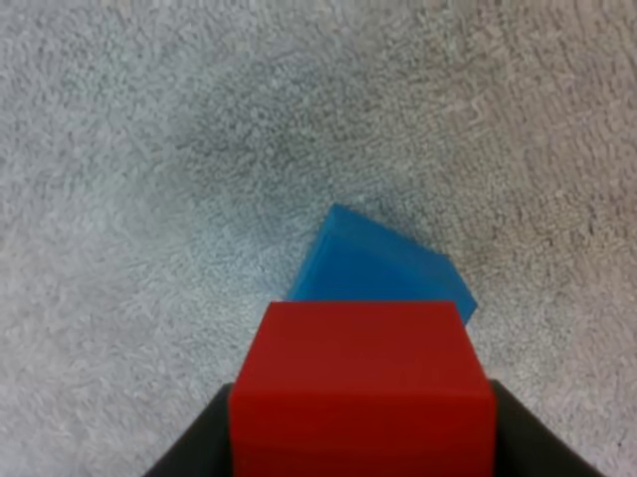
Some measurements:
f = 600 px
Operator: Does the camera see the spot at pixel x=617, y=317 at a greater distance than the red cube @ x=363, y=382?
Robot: yes
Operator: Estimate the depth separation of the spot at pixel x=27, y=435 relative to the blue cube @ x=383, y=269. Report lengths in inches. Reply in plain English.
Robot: Just about 2 in.
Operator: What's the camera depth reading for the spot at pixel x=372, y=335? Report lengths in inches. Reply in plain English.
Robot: Somewhere near 4 in.
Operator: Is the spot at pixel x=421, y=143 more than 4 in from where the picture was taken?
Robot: yes
